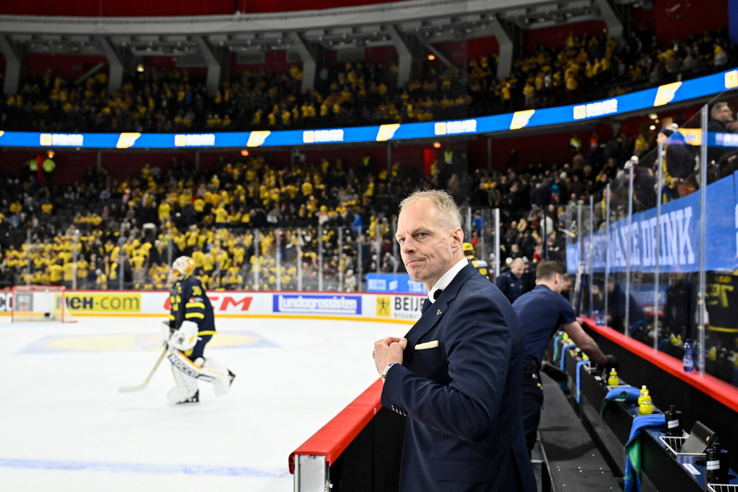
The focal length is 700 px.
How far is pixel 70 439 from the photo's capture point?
614 centimetres

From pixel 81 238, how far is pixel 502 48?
652 inches

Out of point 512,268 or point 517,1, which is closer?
point 512,268

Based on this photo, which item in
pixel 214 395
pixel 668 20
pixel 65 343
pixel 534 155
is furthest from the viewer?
pixel 534 155

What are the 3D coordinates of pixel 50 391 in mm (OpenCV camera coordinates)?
(-3834, 1758, 8391)

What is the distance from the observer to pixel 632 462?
402cm

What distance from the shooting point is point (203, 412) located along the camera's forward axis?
7.23 m

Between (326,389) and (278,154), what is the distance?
23.5 metres

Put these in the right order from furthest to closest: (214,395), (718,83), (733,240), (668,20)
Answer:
(668,20)
(718,83)
(214,395)
(733,240)

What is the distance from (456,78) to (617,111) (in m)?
7.64

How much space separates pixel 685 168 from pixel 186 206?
74.0ft

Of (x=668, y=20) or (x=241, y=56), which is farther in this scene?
(x=241, y=56)

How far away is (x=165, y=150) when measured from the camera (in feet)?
102

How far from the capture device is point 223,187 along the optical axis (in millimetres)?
28016

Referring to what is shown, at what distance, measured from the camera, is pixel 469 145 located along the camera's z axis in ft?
92.2

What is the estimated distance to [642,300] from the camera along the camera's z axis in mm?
5797

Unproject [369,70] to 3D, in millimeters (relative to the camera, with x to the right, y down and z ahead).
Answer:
(8, -7405, 29375)

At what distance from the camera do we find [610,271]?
290 inches

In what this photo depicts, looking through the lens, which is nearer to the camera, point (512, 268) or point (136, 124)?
point (512, 268)

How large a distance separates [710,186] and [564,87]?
20.0 m

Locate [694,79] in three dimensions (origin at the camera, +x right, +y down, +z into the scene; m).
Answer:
(8.12, -4.15, 17.36)

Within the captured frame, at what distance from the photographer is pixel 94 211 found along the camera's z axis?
26.7m

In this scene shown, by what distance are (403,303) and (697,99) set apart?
30.5ft
